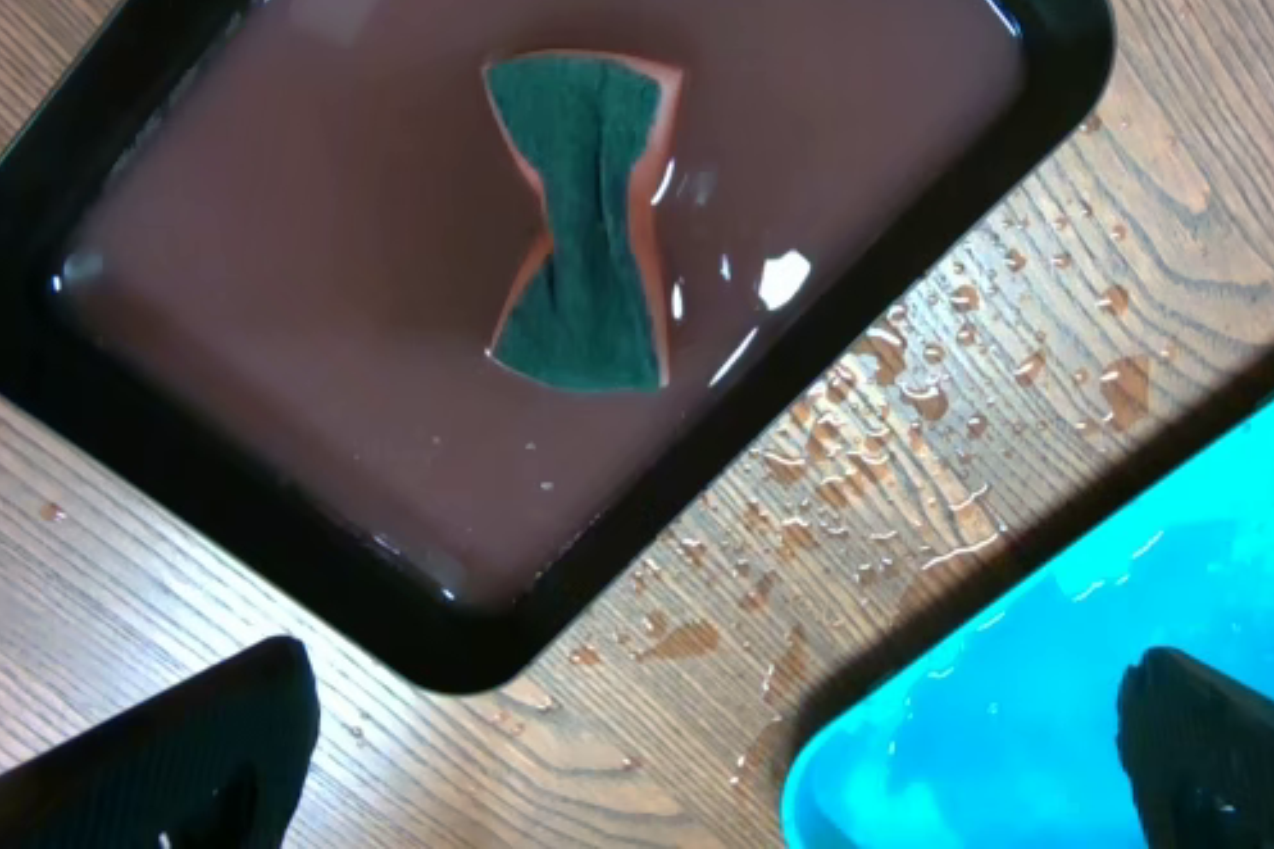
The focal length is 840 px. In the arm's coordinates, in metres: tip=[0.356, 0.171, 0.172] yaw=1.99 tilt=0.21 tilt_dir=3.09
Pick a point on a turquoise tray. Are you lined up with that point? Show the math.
Turquoise tray: pixel (1231, 596)
Spot straight below the gripper: (667, 366)
Error right in the picture ≈ 0.209 m
Error up in the picture ≈ -0.095 m
Picture right, in the arm's axes = (cos(yaw), sin(yaw)) = (cos(1.99), sin(1.99)) = (-0.407, 0.913)
Picture up, in the arm's axes = (-sin(yaw), cos(yaw)) = (-0.913, -0.407)
Move = error right × picture right + error up × picture up = 0.209 × (-0.407, 0.913) + (-0.095) × (-0.913, -0.407) = (0.002, 0.229) m
New position = tip + move = (0.356, 0.171) + (0.002, 0.229) = (0.358, 0.400) m
Length of the move = √(0.002² + 0.229²) = 0.229 m
Lined up (within 0.02 m)? 0.229 ≥ 0.02, so no
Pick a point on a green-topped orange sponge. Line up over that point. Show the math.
Green-topped orange sponge: pixel (580, 219)
Spot straight below the gripper: (667, 366)
Error right in the picture ≈ -0.024 m
Error up in the picture ≈ 0.042 m
Picture right, in the arm's axes = (cos(yaw), sin(yaw)) = (cos(1.99), sin(1.99)) = (-0.407, 0.913)
Picture up, in the arm's axes = (-sin(yaw), cos(yaw)) = (-0.913, -0.407)
Move = error right × picture right + error up × picture up = -0.024 × (-0.407, 0.913) + 0.042 × (-0.913, -0.407) = (-0.029, -0.039) m
New position = tip + move = (0.356, 0.171) + (-0.029, -0.039) = (0.327, 0.132) m
Length of the move = √((-0.029)² + (-0.039)²) = 0.049 m
Lined up before the move (within 0.02 m)? 0.049 ≥ 0.02, so no
